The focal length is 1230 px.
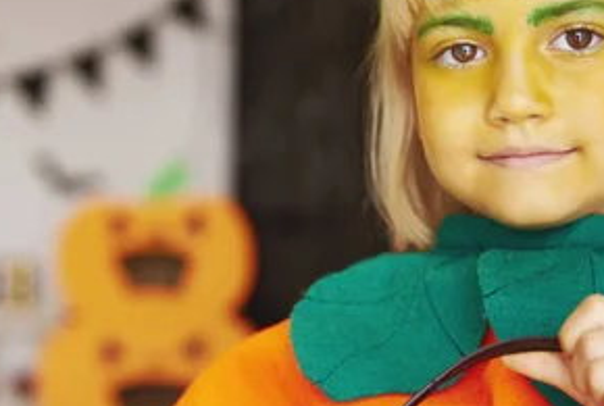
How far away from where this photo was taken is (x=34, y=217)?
14.5 ft

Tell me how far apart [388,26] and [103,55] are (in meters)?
3.78

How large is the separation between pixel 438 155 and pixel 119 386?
2.40m

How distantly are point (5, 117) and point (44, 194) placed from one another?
305 millimetres

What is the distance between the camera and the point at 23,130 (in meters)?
4.42

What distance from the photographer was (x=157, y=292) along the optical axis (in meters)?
3.15

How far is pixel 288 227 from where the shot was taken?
3.71m

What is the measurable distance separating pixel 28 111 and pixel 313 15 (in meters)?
1.42

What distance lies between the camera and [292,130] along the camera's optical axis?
12.2 feet

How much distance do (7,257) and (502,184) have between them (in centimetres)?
384

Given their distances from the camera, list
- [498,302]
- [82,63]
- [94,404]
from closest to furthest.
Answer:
[498,302], [94,404], [82,63]

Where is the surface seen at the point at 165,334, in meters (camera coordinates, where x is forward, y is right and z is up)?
(3.10, -0.34, -0.33)

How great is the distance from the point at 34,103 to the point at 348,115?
5.94 feet

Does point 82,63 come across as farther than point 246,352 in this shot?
Yes

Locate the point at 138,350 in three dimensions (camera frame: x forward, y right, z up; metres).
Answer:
(3.07, -0.41, -0.37)

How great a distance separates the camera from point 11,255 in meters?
4.40

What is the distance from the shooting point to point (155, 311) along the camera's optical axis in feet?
10.2

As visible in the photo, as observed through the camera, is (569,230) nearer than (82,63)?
Yes

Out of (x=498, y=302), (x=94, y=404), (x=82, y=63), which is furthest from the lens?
(x=82, y=63)

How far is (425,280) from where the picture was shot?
2.60 feet

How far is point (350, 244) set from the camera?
8.63 feet

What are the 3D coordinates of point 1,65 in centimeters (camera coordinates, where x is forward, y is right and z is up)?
(439, -107, 49)
